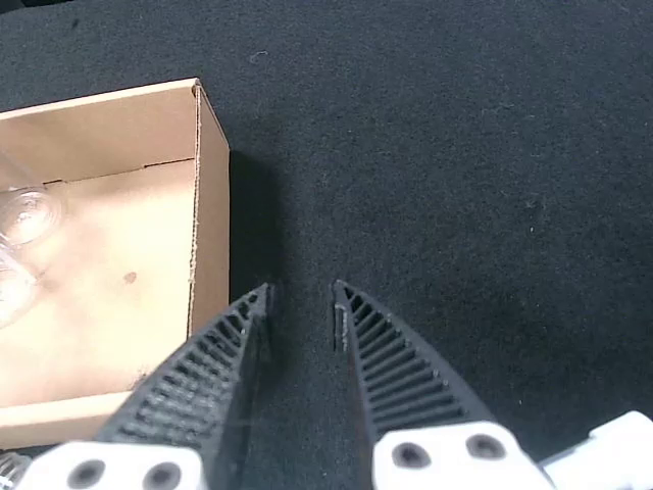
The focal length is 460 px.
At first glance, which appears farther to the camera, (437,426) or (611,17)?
(611,17)

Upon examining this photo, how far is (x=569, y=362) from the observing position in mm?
216

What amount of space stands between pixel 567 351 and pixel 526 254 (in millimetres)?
52

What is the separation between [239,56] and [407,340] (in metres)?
0.315

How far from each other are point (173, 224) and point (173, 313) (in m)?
0.060

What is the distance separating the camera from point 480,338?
0.228m

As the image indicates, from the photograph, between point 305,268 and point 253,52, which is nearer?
point 305,268

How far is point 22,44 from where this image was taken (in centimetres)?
42.3

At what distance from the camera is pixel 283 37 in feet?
1.197

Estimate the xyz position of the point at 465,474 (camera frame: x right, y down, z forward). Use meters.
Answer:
(0.024, 0.038, 0.075)

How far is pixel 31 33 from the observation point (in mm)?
431

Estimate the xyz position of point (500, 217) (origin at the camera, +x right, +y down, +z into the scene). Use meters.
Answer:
(0.100, -0.012, 0.257)

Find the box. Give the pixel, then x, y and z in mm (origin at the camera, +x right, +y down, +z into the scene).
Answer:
(209, 204), at (-59, -19, 248)

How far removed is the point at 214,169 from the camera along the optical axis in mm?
268

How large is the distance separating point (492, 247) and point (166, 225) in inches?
7.63

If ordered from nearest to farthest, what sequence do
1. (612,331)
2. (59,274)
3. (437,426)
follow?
(437,426), (612,331), (59,274)

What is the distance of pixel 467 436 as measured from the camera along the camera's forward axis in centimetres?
8.2

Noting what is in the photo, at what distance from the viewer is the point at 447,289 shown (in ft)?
0.793
